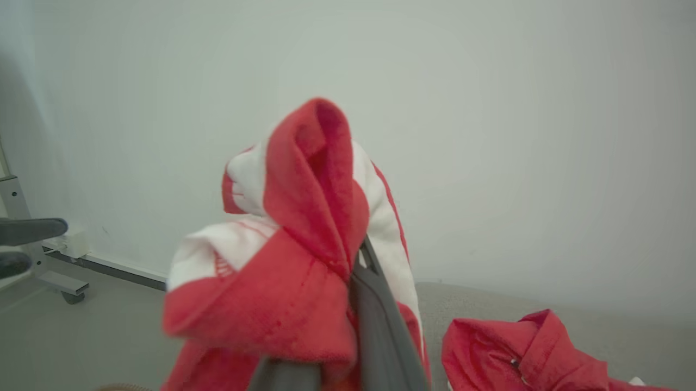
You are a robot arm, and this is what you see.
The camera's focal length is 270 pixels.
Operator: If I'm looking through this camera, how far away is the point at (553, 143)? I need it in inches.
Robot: It's roughly 18.3 inches from the lens.
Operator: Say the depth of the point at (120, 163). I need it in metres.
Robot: I'd estimate 0.722 metres.
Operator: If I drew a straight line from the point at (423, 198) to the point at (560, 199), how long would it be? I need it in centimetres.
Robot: They're about 26.2 centimetres apart.
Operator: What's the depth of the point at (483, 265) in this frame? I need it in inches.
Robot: Close to 23.8 inches.
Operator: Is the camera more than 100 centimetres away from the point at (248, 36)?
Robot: Nope.
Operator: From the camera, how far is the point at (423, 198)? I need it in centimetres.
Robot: 57.4 centimetres from the camera.
